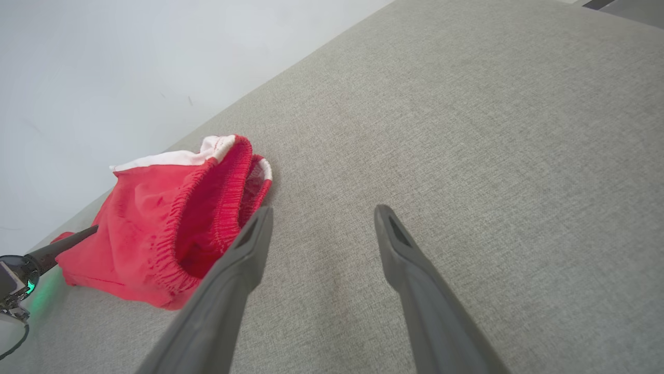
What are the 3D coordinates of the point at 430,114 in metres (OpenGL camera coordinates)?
(0.074, 0.070, -0.192)

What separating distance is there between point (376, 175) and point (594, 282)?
12.5 cm

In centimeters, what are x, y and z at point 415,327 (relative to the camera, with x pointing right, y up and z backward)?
(2.3, -3.3, -7.0)

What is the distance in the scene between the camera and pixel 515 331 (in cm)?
11.2

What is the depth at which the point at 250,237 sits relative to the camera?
9.0 centimetres

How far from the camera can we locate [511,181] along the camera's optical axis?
144mm

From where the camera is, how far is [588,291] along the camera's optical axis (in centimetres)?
10.8

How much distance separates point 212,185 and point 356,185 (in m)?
0.10

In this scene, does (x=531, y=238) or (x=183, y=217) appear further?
(x=183, y=217)

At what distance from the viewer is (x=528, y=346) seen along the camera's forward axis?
0.11 meters

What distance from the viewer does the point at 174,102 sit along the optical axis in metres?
0.51

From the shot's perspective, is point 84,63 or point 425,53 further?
point 84,63

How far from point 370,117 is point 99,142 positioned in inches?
23.88

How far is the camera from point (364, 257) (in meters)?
0.15

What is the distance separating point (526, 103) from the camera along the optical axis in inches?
6.55

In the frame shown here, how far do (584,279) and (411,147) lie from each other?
11.9 centimetres

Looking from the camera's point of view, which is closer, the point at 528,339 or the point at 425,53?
the point at 528,339

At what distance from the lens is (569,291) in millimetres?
111

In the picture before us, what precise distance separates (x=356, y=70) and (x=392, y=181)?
16.0cm

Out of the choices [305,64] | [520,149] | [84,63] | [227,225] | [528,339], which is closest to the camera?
[528,339]

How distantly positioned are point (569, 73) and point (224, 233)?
263 mm

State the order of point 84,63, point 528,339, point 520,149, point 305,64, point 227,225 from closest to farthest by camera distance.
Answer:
1. point 528,339
2. point 520,149
3. point 227,225
4. point 305,64
5. point 84,63

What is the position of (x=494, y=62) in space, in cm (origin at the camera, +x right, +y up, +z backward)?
(12.8, 11.5, -19.8)
